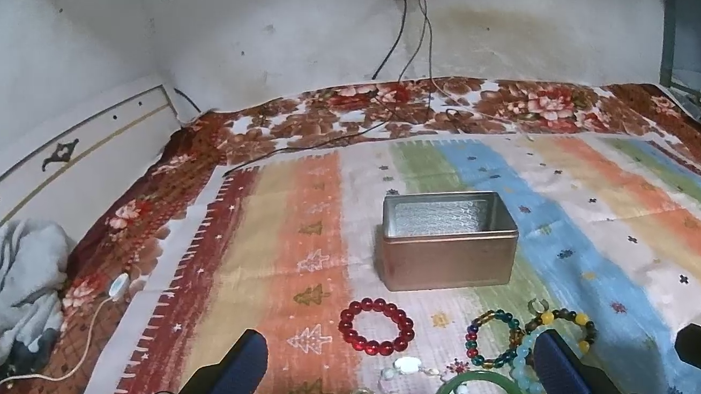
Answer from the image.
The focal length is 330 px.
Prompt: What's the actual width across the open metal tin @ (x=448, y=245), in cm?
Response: My estimate is 14.7 cm.

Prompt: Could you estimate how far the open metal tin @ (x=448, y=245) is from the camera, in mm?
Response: Around 334 mm.

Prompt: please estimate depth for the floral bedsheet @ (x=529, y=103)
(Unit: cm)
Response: I'd say 96.1 cm.

